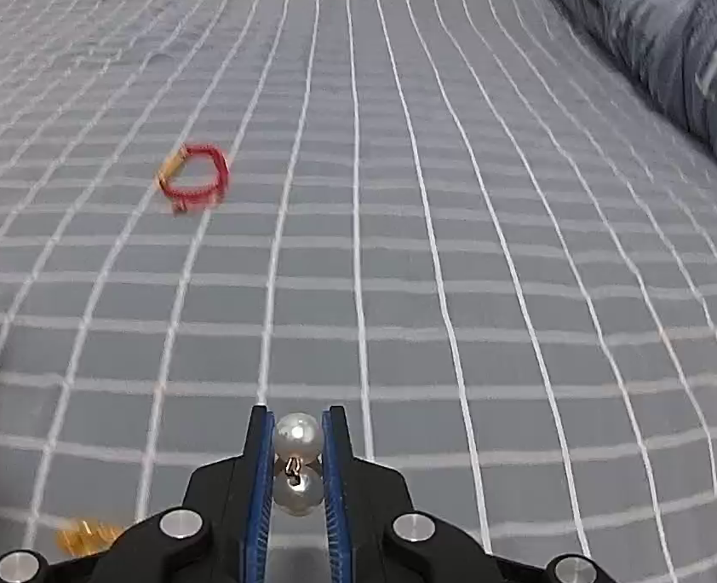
Distance (the pearl earring seen at (295, 463), the grey checked sheet seen at (460, 252)):
0.243 m
the grey checked sheet seen at (460, 252) depth value:
0.332 m
further back: the pearl earring seen at (295, 463) or the surface at (440, 361):
The surface at (440, 361)
camera depth of the surface at (26, 466):
0.196 m
lens-to-surface at (438, 313) distance:
0.292 m
the surface at (106, 427) observed depth:
0.217 m
nearer of the surface at (189, 133) and the surface at (36, 239):
The surface at (36, 239)
